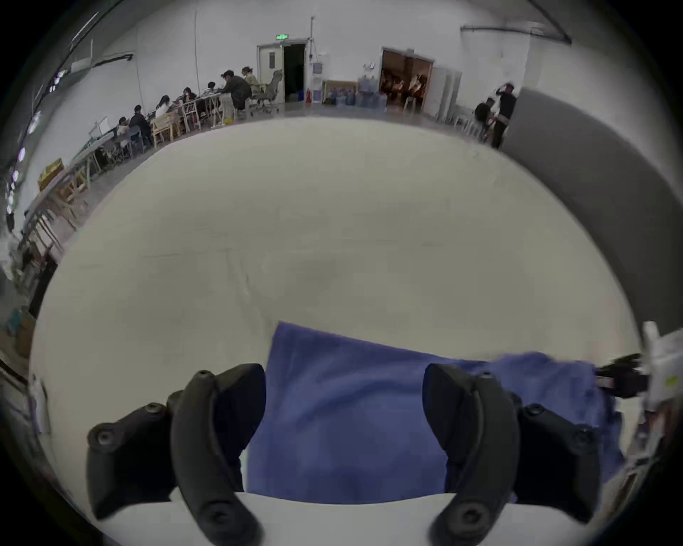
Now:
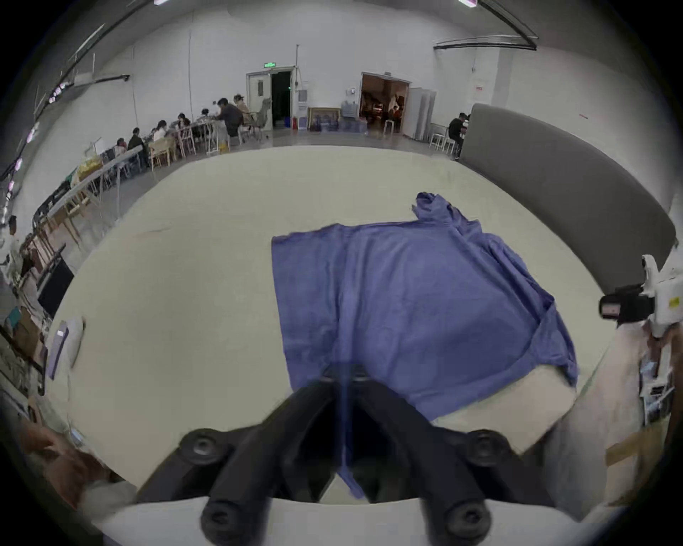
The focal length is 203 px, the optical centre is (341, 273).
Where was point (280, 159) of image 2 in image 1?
[266, 136]
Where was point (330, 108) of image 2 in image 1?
[347, 82]
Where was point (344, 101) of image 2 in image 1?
[362, 76]
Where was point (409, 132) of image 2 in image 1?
[432, 112]
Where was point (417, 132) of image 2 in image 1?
[440, 112]
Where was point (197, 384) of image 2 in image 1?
out of view
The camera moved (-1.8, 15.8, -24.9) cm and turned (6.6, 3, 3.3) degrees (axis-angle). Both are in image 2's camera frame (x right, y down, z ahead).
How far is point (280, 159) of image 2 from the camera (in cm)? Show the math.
In image 1: (266, 136)
Lens distortion: too large to triangulate
Depth by eye ≈ 84.4 cm
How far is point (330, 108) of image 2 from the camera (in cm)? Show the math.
In image 1: (347, 82)
Lens distortion: too large to triangulate
Depth by eye ≈ 469.2 cm
